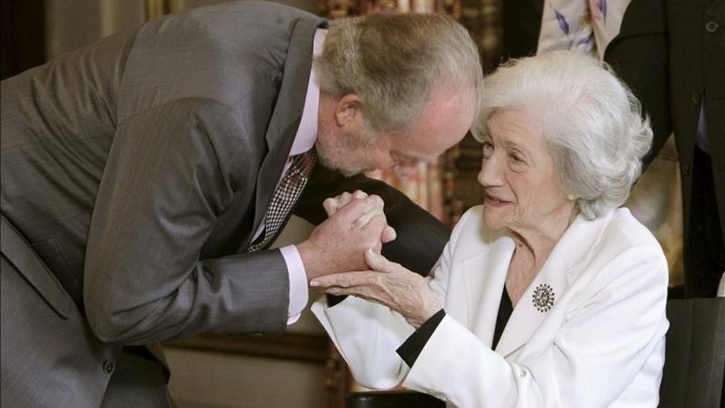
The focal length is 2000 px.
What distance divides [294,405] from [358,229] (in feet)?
14.2

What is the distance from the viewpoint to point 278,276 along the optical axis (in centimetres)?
369

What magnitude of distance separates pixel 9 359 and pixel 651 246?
1278 millimetres

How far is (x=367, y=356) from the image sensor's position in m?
4.37

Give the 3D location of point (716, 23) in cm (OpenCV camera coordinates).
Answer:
(85, -43, 482)

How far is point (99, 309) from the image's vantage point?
349 centimetres

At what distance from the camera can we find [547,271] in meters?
4.17

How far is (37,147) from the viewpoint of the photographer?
3.67m

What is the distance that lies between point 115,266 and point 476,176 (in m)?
3.57

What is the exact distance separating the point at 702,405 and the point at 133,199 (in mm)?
1256

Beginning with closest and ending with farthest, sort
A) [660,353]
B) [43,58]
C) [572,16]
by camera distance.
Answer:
1. [660,353]
2. [572,16]
3. [43,58]

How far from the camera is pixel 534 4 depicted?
651 cm

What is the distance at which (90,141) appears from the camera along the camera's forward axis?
3.59 m

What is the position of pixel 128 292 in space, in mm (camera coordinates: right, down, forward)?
(-401, 152, 3432)

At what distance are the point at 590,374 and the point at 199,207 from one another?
2.81 ft

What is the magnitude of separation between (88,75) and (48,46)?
5.67m

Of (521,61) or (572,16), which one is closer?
(521,61)

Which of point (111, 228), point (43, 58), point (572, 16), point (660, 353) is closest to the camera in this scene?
point (111, 228)

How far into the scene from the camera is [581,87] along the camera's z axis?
4147 mm

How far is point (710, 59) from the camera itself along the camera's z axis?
486cm

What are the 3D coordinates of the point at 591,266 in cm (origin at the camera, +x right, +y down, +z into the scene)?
(46, 13, 402)

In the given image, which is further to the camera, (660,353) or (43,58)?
(43,58)

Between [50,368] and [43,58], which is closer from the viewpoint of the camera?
[50,368]
